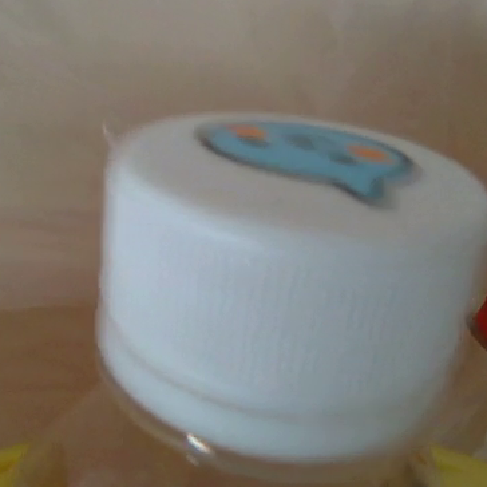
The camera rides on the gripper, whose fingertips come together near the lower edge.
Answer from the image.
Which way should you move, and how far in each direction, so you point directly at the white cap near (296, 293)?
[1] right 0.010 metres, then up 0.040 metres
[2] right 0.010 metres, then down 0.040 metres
[1]
